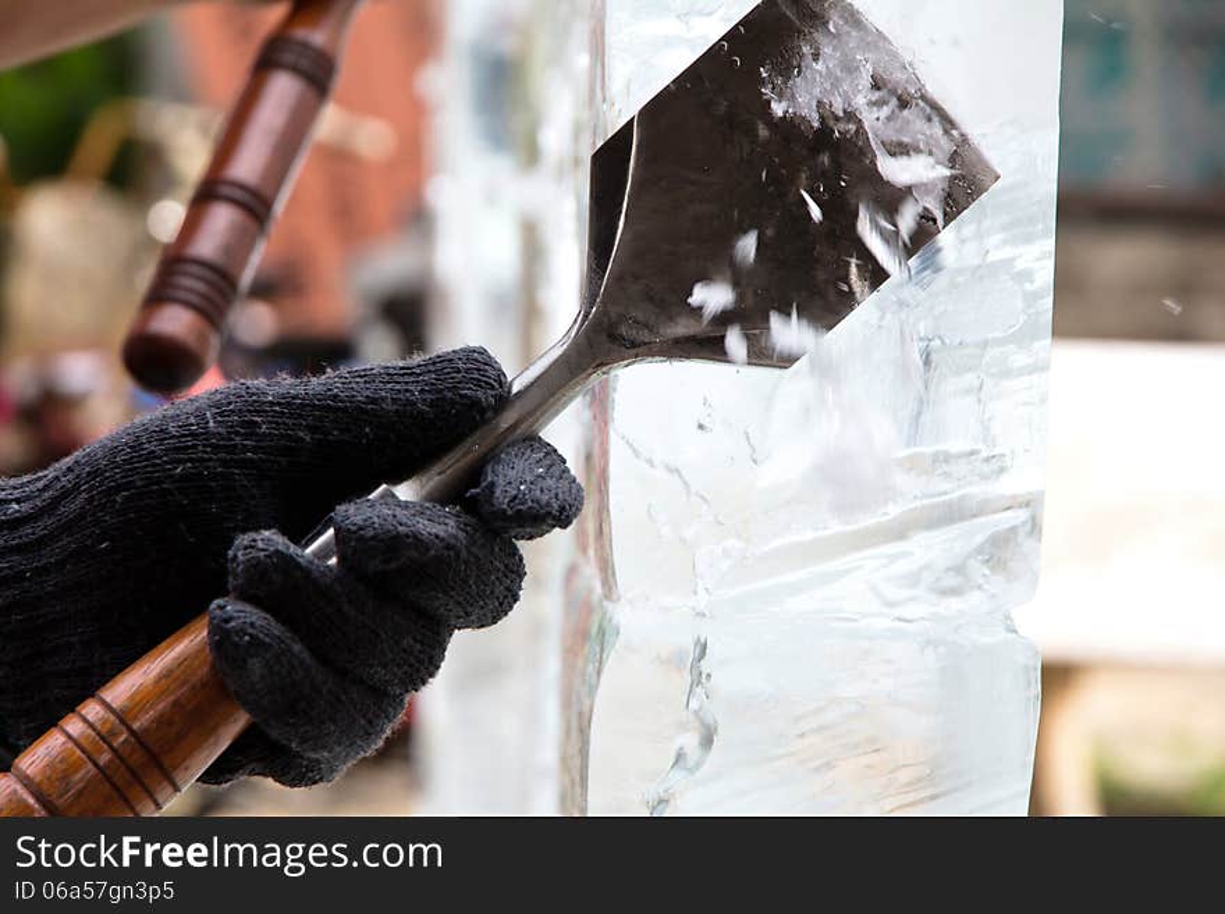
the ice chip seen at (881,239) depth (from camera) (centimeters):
44.7
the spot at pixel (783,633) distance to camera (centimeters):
48.4
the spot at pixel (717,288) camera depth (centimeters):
44.1
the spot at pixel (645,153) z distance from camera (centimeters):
44.4
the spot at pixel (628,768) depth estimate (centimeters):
49.4
